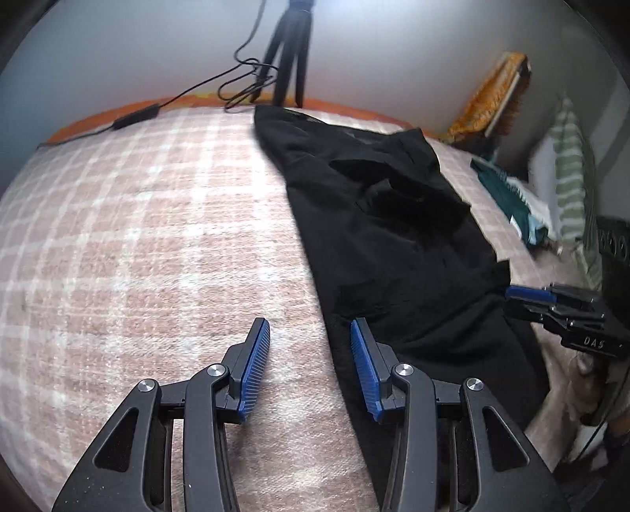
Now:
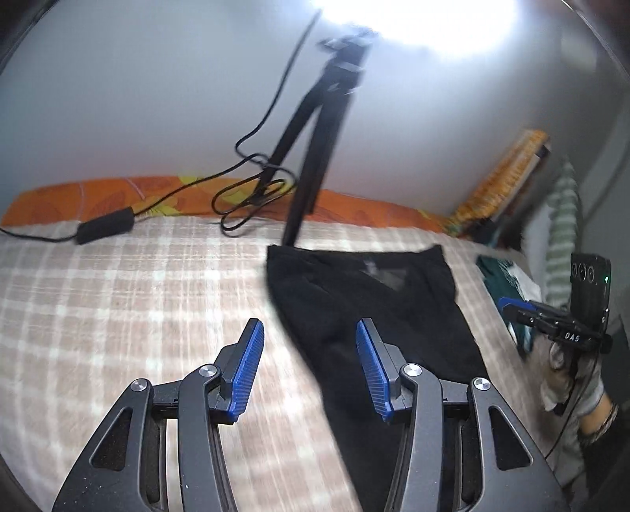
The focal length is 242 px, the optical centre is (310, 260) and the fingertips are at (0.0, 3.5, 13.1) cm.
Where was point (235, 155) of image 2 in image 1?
[234, 61]
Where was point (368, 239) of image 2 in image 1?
[351, 122]
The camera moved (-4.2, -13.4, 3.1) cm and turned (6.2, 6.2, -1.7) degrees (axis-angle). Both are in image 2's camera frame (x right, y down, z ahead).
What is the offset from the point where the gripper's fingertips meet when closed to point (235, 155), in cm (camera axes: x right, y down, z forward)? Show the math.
Same point in image 1: (234, 61)
Lens distortion: too large to triangulate
Estimated depth ~ 25.9 cm
Right of the camera ~ -9.0 cm
Down from the camera ~ -12.6 cm
From the fingertips = (right, down, depth) - fingertips = (-9.0, -12.6, 25.9) - (0.0, 3.5, 13.1) = (-9.0, -16.1, 12.8) cm
Between the fingers? no
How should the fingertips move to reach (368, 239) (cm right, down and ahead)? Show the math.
Same point in image 1: (351, 122)
Lens distortion: too large to triangulate
Estimated depth ~ 29.3 cm
Right of the camera ~ 7.2 cm
Down from the camera ~ -2.7 cm
From the fingertips = (right, down, depth) - fingertips = (7.2, -2.7, 29.3) - (0.0, 3.5, 13.1) = (7.2, -6.2, 16.2) cm
Between the fingers? no
